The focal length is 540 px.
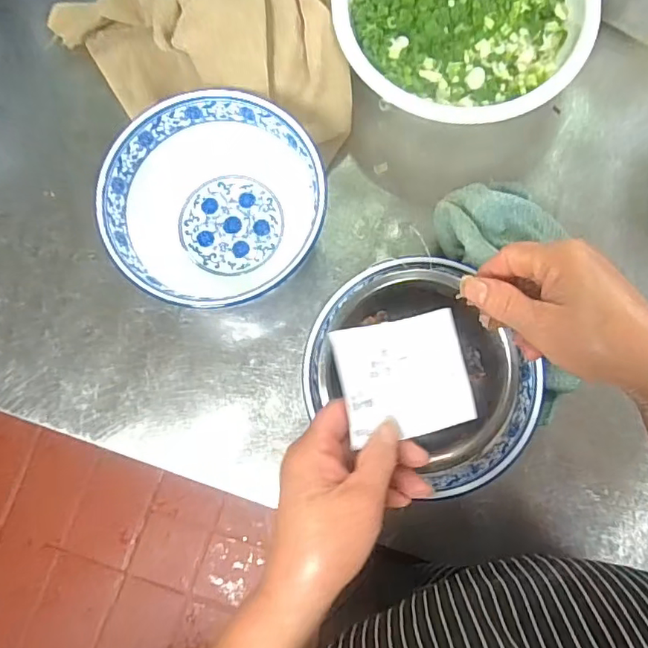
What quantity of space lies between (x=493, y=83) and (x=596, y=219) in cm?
15.3

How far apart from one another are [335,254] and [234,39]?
19.3 cm

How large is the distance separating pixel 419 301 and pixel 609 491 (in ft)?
0.790

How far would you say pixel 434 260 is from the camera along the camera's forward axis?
0.404 metres

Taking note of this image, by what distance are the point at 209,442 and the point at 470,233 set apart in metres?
0.275

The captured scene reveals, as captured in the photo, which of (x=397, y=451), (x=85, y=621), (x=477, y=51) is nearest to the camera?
(x=397, y=451)

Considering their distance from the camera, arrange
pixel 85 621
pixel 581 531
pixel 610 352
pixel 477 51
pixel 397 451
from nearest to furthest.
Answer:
pixel 610 352, pixel 397 451, pixel 581 531, pixel 477 51, pixel 85 621

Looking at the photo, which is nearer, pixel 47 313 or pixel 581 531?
pixel 581 531

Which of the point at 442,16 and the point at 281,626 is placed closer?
the point at 281,626

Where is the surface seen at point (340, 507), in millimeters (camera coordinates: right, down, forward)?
(10, 94, 277)

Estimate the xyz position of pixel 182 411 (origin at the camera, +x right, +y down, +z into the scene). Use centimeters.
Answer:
(-11.9, 7.6, 48.0)

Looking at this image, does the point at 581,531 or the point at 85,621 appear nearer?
the point at 581,531

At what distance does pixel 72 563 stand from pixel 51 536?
77 millimetres

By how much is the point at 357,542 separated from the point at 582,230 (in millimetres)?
360

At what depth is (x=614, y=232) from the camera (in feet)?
1.552

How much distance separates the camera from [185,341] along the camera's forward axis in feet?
1.613

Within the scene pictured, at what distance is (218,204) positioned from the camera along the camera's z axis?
19.53 inches

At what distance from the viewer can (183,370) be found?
0.489 metres

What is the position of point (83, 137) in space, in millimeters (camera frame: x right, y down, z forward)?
(-226, -177, 549)

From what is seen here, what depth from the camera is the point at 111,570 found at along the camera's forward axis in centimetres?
120.5

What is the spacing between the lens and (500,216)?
1.416 ft

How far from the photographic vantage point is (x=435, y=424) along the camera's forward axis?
31.8cm

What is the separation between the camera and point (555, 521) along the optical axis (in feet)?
1.430
